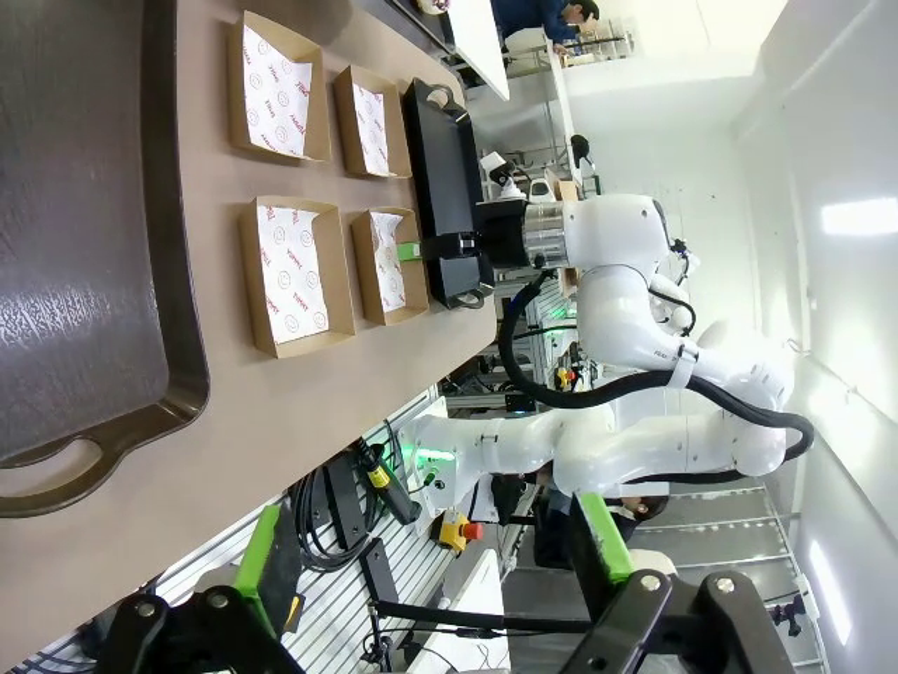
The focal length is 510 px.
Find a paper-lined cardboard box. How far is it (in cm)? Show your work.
Position in the image: (331, 274)
Edge pixels: (287, 196), (306, 352)
Size in pixels = √((306 - 287)² + (352 - 196)²) = 157 px
True size ≈ 15.8 cm
Depth = focal length · true size / size in pixels = 510 · 15.8 / 157 = 51.3 cm
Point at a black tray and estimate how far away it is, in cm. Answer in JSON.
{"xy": [101, 344], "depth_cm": 28.5}
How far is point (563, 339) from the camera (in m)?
2.537
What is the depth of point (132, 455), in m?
0.304
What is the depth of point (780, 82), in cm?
262.9
